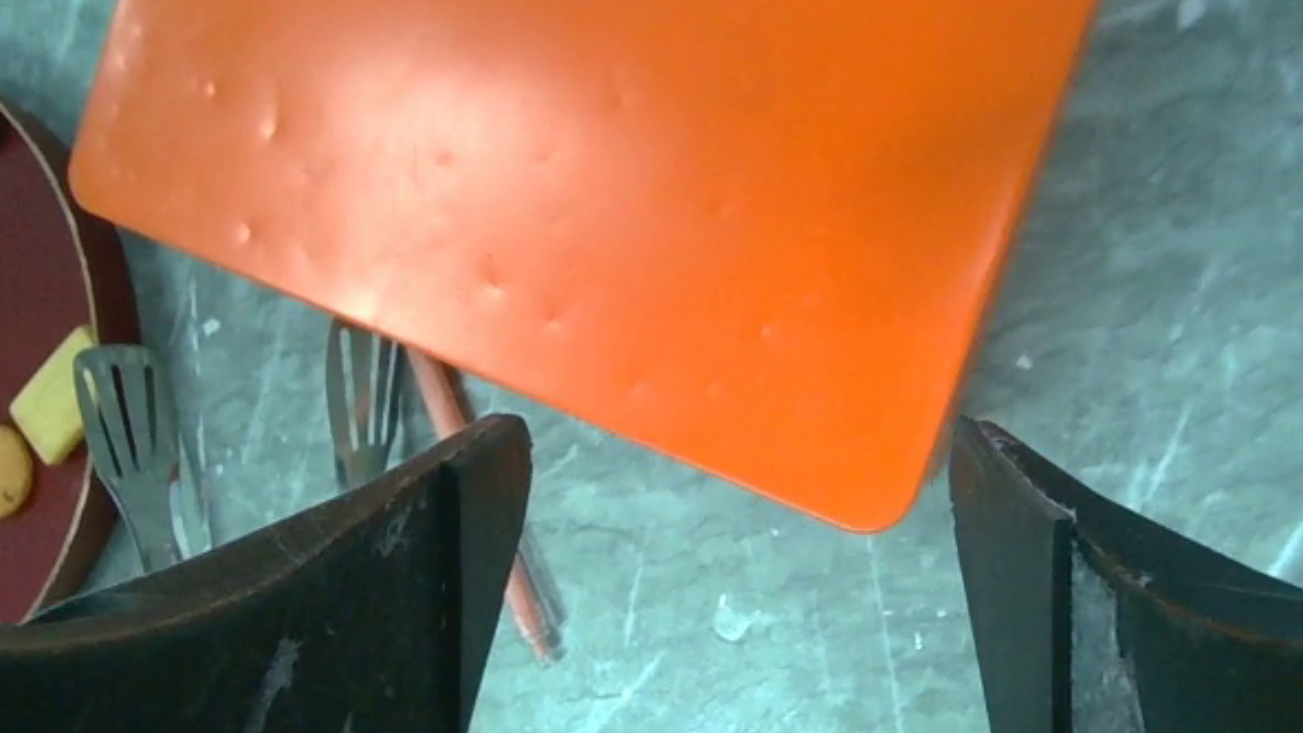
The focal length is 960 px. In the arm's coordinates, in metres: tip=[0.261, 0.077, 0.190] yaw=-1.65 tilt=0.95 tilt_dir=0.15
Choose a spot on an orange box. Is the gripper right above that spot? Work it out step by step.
Orange box: pixel (584, 71)
Spot straight below the gripper: (880, 407)
Offset right in the picture ≈ -0.089 m
Offset up in the picture ≈ 0.099 m
Picture right, in the arm's axes = (cos(yaw), sin(yaw)) = (cos(-1.65), sin(-1.65)) = (-0.079, -0.997)
Picture up, in the arm's axes = (-sin(yaw), cos(yaw)) = (0.997, -0.079)
Move = offset right * picture right + offset up * picture up = -0.089 * (-0.079, -0.997) + 0.099 * (0.997, -0.079) = (0.106, 0.081) m
Goal = tip + move = (0.261, 0.077) + (0.106, 0.081) = (0.367, 0.158) m
Distance to move = sqrt(0.106^2 + 0.081^2) = 0.133 m
Lined up (within 0.02 m)? 0.133 >= 0.02, so no
